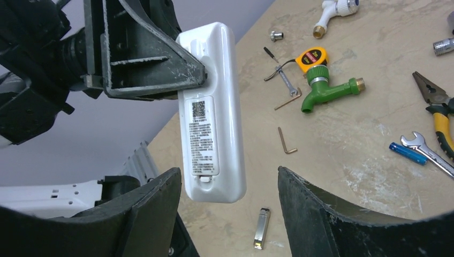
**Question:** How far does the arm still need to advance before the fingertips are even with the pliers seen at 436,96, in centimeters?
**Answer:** 15.8 cm.

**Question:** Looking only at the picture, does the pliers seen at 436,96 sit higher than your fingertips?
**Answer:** Yes.

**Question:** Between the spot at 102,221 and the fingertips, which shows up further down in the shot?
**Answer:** The spot at 102,221.

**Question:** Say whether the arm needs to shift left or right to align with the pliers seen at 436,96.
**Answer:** Right.

